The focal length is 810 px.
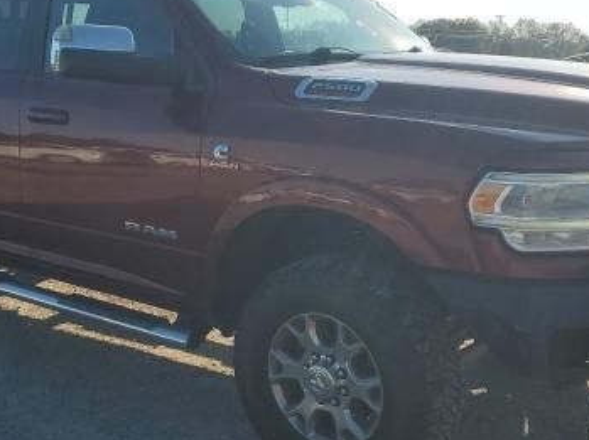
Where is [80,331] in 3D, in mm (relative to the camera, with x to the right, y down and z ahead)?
(-1312, 681, 4895)

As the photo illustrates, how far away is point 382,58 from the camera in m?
3.69

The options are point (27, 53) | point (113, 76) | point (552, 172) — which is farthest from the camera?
point (27, 53)

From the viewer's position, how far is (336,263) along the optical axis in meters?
3.00

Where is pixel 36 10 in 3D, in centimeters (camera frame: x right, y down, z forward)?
(-130, -106, 405)

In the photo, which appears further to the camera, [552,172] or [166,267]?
[166,267]

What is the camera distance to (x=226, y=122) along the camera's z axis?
3183 mm

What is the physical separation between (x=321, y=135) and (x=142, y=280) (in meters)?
1.21

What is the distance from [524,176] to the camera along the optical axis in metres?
2.56

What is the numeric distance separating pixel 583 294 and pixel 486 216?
0.38 m

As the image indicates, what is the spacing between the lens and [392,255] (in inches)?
119

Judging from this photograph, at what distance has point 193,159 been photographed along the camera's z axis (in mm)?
3275

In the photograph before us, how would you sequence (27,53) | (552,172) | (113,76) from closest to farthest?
(552,172)
(113,76)
(27,53)

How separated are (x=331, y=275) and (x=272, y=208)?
346 mm

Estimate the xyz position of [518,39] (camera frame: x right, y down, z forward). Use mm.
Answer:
(7895, -6362, 28968)

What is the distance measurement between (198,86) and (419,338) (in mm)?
1336

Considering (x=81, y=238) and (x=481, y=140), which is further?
(x=81, y=238)

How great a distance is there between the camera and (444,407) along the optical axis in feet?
9.34

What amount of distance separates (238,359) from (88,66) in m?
1.31

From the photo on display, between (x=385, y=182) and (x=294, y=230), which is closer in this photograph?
(x=385, y=182)

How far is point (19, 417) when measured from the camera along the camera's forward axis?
147 inches

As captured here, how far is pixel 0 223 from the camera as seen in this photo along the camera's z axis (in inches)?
164

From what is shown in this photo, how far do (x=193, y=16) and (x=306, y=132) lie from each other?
2.79 feet
